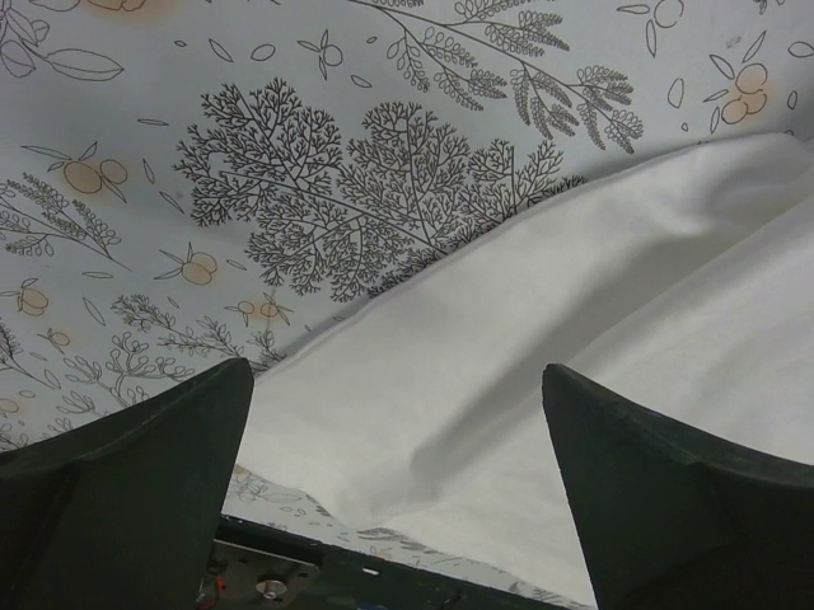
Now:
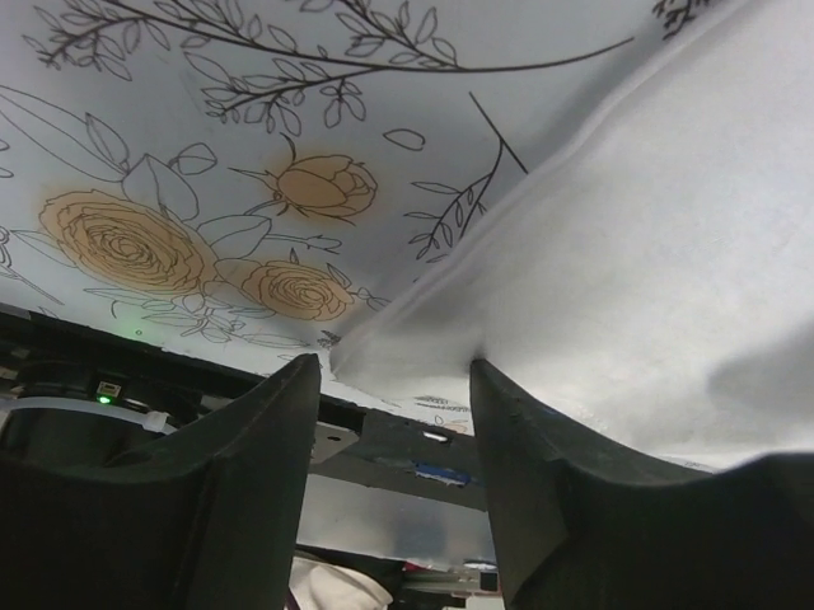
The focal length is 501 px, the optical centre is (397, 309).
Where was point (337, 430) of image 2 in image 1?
[306, 565]
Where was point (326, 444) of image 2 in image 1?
[296, 581]
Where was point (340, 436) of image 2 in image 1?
[307, 572]
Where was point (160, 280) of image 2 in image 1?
hidden
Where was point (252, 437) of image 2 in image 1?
on the gripper
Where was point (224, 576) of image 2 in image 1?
on the gripper
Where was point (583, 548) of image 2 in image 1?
on the gripper
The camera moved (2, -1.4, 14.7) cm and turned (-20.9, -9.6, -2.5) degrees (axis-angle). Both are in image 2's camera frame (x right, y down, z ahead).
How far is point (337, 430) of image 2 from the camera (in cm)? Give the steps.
Match in image 1: (306, 565)
Lens distortion: small
Corrected for the turn = (306, 565) rotated by (20.9, 9.6, 2.5) degrees = (391, 359)
Parallax in y = 359 - 430 = -71 px
Pixels from centre = 359 - 309 = 50 px
Depth = (focal length · move down - pixels from centre · move ahead) / parallax = (501 · (-1.4) - 50 · 14.7) / (-71) = (-701.4 - 735) / (-71) = -1436.4 / (-71) = 20.2 cm
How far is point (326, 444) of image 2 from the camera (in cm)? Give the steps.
Match in image 1: (296, 581)
Lens distortion: small
Corrected for the turn = (296, 581) rotated by (20.9, 9.6, 2.5) degrees = (382, 371)
Parallax in y = 371 - 444 = -73 px
Pixels from centre = 371 - 309 = 62 px
Depth = (focal length · move down - pixels from centre · move ahead) / parallax = (501 · (-1.4) - 62 · 14.7) / (-73) = (-701.4 - 911.4) / (-73) = -1612.8 / (-73) = 22.1 cm
